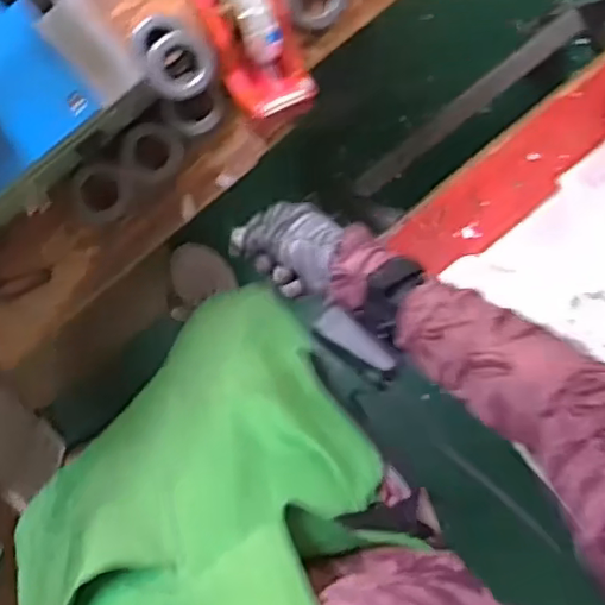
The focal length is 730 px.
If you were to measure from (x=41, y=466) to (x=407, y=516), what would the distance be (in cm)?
91.2

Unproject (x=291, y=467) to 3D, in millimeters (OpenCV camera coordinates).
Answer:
(-10, 111, 525)

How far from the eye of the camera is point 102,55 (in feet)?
1.742

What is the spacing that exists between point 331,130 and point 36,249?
760mm

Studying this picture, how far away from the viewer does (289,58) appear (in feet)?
2.160

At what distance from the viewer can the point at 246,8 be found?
1.981 feet

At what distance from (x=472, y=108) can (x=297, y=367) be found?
2.397ft

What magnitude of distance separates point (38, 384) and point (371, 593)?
1129mm

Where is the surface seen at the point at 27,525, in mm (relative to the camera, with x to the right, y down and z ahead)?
(-323, 256, 860)

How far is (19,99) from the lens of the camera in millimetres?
520

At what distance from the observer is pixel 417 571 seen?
1.435 feet

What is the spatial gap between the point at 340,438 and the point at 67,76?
0.340 metres

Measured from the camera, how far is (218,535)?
50.4cm

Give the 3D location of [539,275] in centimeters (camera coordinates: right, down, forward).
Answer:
(21.9, -3.0, 71.8)

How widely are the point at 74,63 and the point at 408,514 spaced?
401mm

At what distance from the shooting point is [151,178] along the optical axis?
0.702 meters

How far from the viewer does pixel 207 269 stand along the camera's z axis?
138.5 centimetres

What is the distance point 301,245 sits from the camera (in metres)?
0.604
